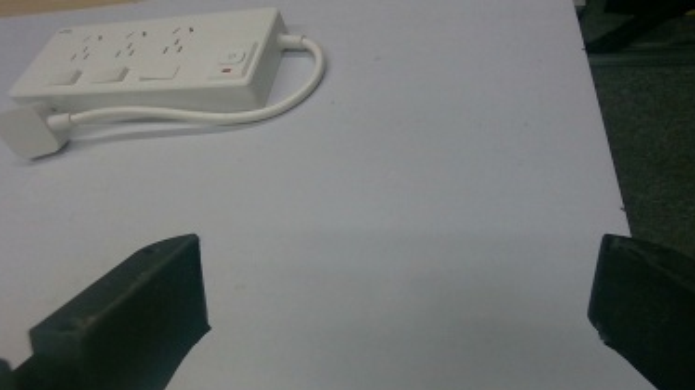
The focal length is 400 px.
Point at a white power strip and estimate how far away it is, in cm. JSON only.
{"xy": [192, 64], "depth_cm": 28.8}
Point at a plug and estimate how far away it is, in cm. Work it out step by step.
Pixel: (32, 129)
Edges: (5, 140), (68, 119)
Size in pixels = √((68 − 5)² + (140 − 119)²) = 66 px
True size ≈ 4.9 cm
Distance = focal length × true size / size in pixels = 400 × 4.9 / 66 = 29.7 cm
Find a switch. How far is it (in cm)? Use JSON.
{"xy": [64, 78], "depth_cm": 31.0}
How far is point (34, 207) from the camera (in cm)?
27.9
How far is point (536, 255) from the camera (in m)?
0.198
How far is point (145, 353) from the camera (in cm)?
6.9
